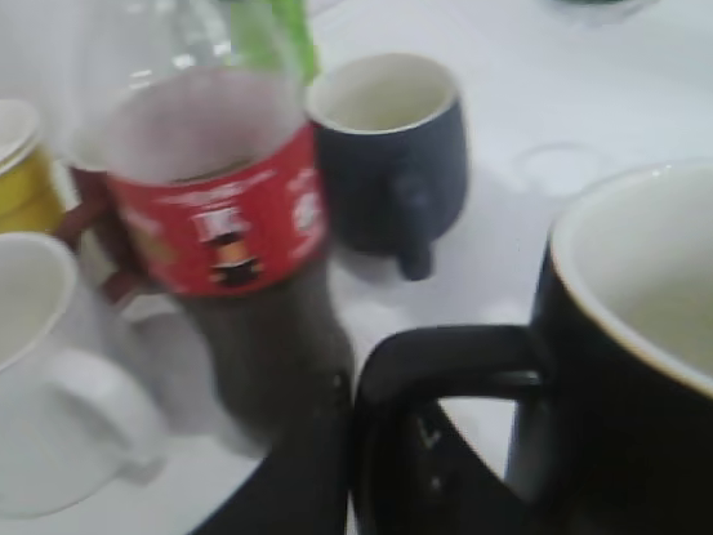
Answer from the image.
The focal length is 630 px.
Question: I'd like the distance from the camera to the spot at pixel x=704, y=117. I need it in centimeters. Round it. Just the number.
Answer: 39

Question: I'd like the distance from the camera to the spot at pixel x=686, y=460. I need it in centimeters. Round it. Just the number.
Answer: 7

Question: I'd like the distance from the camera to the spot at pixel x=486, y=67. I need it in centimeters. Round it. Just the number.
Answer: 47

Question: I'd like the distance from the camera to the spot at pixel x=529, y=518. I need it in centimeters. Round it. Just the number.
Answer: 7

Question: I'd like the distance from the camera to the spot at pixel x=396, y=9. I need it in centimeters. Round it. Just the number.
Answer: 55

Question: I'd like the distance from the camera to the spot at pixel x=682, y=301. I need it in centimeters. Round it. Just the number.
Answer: 13

